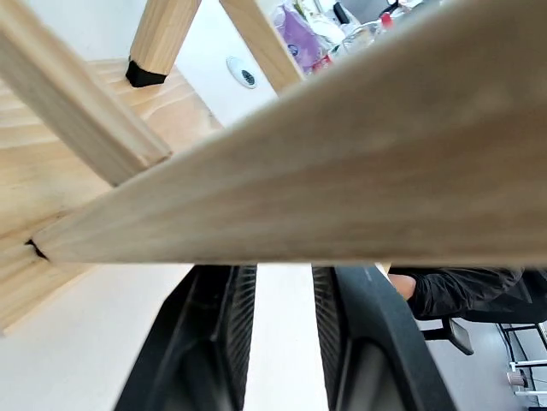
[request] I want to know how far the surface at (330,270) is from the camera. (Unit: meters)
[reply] 0.066 m
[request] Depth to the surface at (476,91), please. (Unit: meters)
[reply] 0.033 m
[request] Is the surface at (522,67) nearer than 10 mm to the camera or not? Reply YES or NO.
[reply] NO
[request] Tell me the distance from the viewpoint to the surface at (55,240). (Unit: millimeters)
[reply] 104 mm
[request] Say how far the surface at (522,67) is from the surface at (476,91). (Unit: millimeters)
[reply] 5 mm
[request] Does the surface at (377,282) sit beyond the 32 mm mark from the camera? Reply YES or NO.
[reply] YES
